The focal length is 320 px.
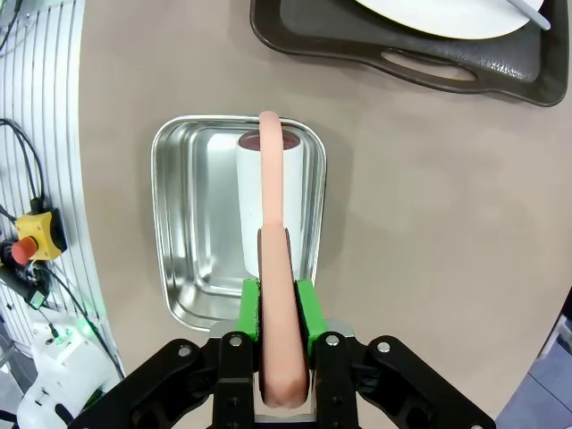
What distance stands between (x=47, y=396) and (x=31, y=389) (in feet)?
0.140

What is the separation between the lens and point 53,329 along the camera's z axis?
1.661 feet

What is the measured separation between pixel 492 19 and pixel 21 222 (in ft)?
2.233

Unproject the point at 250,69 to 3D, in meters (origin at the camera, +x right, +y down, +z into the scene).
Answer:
(-0.031, -0.125, 0.249)

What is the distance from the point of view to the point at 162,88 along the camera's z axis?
0.258 m

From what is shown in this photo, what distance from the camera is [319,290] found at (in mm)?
315

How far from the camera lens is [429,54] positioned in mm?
230

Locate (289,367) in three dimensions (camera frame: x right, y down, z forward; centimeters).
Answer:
(0.1, 5.0, 10.2)

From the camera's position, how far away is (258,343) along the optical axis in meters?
0.111

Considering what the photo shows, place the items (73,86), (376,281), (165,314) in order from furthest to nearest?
(73,86) → (165,314) → (376,281)

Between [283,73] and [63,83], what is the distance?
386 millimetres

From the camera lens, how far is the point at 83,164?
0.938 ft

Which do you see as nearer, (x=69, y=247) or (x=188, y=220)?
(x=188, y=220)

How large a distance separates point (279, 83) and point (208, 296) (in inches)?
8.24

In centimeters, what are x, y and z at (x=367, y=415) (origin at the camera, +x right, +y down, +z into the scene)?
(11.0, 26.7, 38.0)

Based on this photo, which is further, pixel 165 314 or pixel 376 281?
pixel 165 314

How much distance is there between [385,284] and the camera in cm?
30.8

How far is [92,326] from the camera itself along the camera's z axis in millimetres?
534

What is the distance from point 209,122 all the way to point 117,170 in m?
0.119

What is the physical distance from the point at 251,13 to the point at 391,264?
0.823 ft

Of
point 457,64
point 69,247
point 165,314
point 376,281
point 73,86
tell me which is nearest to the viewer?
point 457,64

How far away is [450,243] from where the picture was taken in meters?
0.289

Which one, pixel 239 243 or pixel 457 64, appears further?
pixel 239 243
